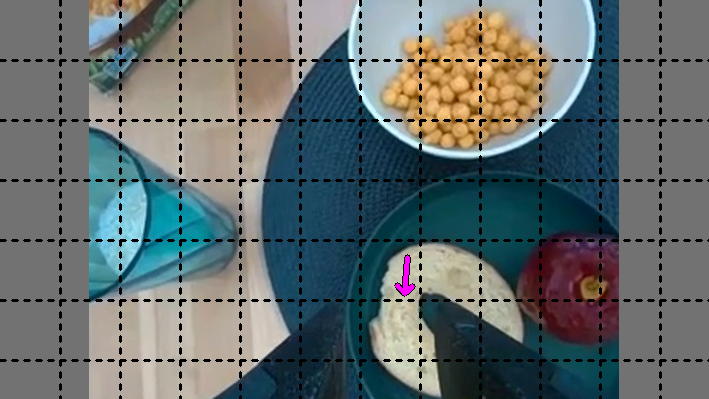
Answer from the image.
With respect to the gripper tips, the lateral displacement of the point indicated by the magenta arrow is 1.3 inches right.
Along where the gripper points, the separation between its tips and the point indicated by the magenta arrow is 8.7 inches.
